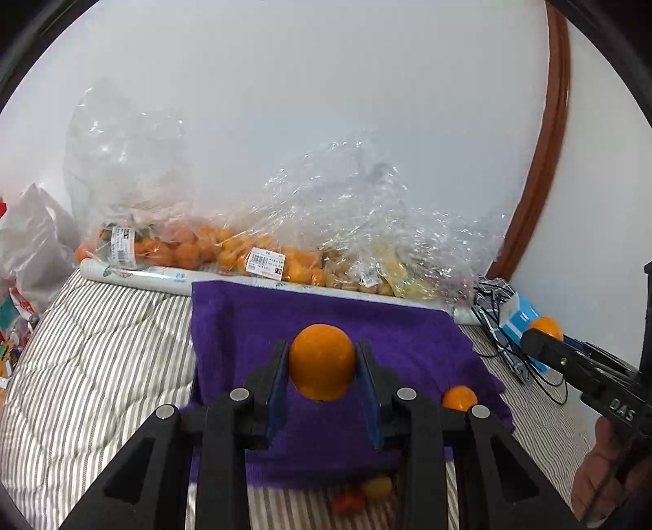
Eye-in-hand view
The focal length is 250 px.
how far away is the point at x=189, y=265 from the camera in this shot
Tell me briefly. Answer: About 32.3 cm.
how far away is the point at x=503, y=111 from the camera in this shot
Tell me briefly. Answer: About 36.2 cm.
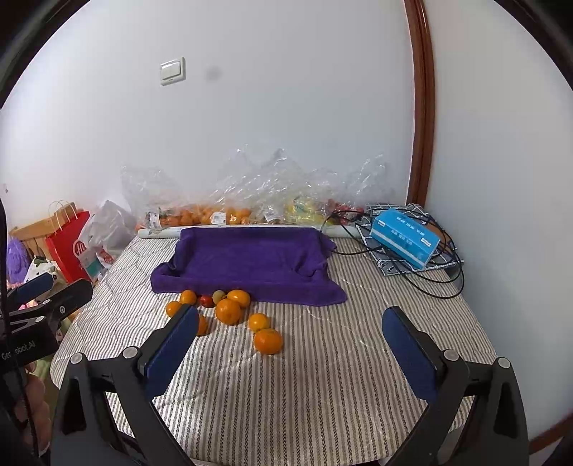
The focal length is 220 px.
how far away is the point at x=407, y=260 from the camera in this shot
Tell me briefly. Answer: About 45.6 cm.
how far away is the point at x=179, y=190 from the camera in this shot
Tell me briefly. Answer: About 60.3 cm.
